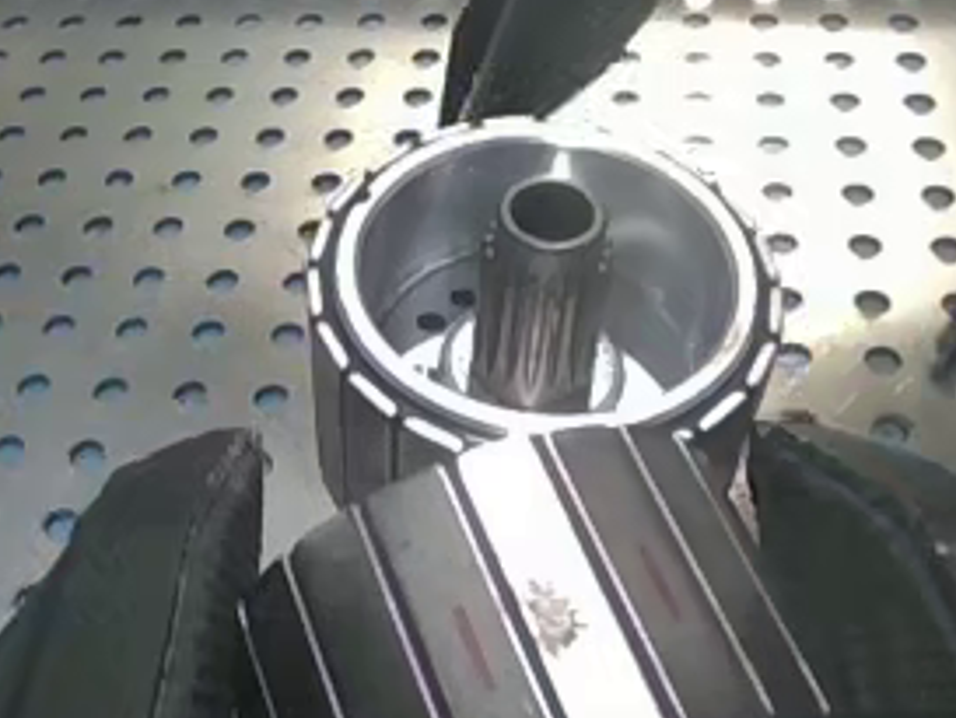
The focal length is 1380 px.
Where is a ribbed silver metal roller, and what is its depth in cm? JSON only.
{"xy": [513, 253], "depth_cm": 10.3}
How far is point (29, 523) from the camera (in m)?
0.23
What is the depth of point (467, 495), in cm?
8.8
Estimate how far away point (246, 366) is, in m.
0.25
